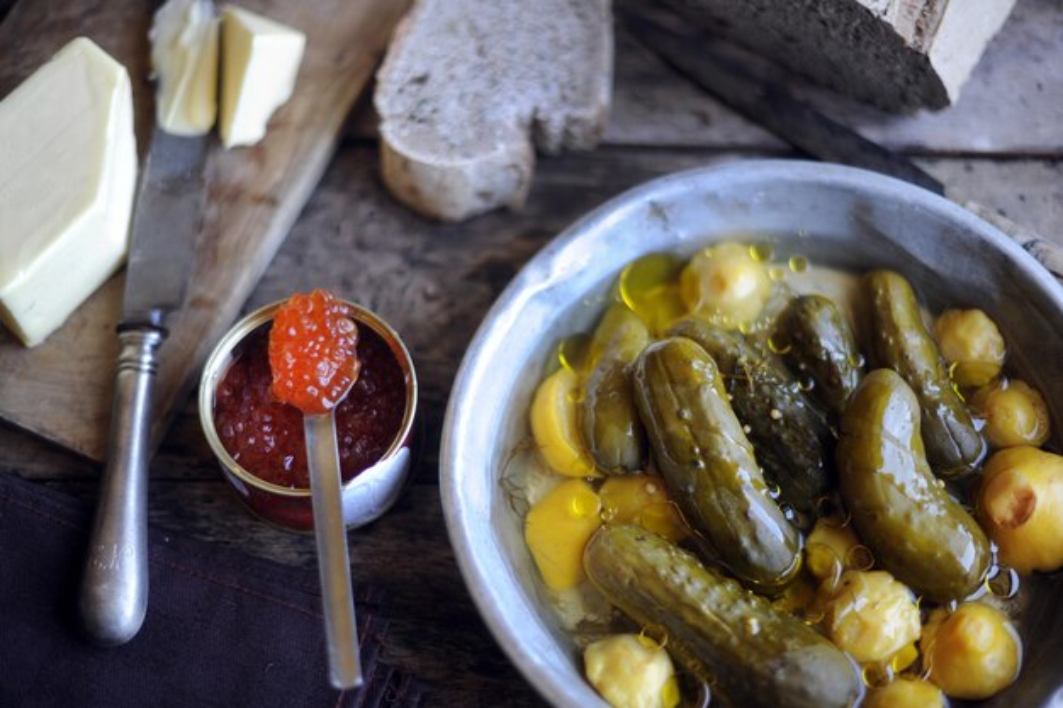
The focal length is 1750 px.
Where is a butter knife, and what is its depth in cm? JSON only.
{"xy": [134, 382], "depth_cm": 59.2}
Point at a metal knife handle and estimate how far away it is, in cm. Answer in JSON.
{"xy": [123, 501], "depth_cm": 57.5}
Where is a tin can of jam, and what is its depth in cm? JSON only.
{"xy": [279, 425], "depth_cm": 57.6}
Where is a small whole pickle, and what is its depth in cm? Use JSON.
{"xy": [712, 464], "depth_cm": 53.4}
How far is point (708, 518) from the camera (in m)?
0.536
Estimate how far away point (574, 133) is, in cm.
65.3
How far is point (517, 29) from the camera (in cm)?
64.9
